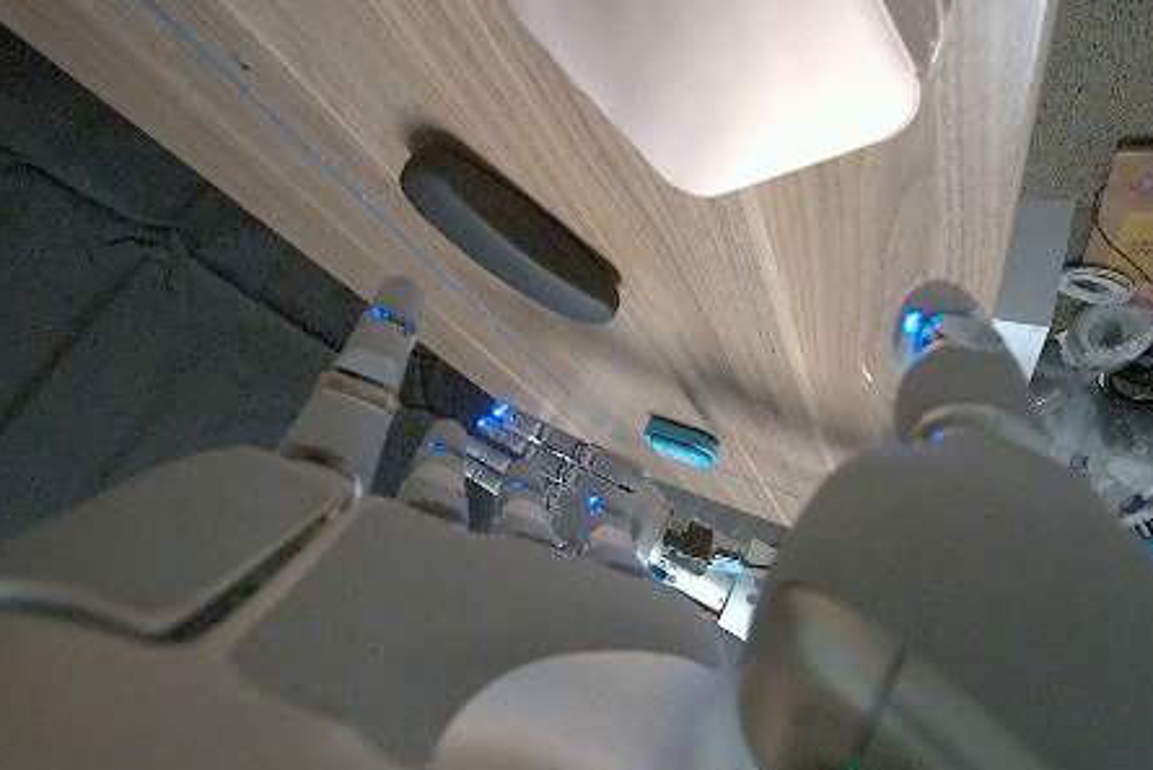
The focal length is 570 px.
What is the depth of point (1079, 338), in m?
1.36
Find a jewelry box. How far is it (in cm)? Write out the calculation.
Location: (716, 47)
Edge pixels: (555, 57), (934, 57)
Size in pixels = 934 − 555 = 379 px
Real size ≈ 11.1 cm
Depth = focal length × real size ÷ size in pixels = 570 × 11.1 ÷ 379 = 16.7 cm
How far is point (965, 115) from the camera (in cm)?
19.8
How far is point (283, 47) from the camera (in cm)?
33.4
